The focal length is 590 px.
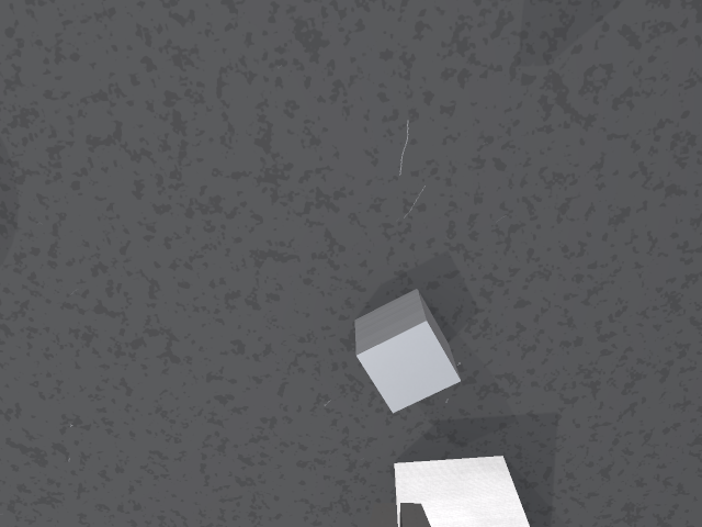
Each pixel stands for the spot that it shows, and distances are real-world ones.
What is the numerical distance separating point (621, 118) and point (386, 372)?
4.41 inches

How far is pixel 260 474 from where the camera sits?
239mm

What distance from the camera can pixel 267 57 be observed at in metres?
0.182

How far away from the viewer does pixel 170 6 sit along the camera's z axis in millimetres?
176

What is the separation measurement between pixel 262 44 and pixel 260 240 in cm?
6.4

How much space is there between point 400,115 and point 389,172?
19 mm

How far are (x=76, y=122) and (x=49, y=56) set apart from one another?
0.067ft

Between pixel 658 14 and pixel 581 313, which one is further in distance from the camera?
pixel 581 313

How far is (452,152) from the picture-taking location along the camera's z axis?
7.59 inches

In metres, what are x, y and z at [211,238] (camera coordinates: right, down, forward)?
(-0.048, -0.009, 0.203)

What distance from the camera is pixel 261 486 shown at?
24.2cm

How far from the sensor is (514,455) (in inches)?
9.34

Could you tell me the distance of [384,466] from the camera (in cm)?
23.9

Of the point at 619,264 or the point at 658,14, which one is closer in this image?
the point at 658,14

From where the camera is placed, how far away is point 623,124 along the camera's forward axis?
19.0 cm

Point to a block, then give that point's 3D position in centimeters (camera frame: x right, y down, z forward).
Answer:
(405, 351), at (1.8, 2.9, 19.0)

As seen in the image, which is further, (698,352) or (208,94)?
(698,352)

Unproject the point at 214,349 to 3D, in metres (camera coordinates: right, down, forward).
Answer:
(-0.051, 0.032, 0.218)
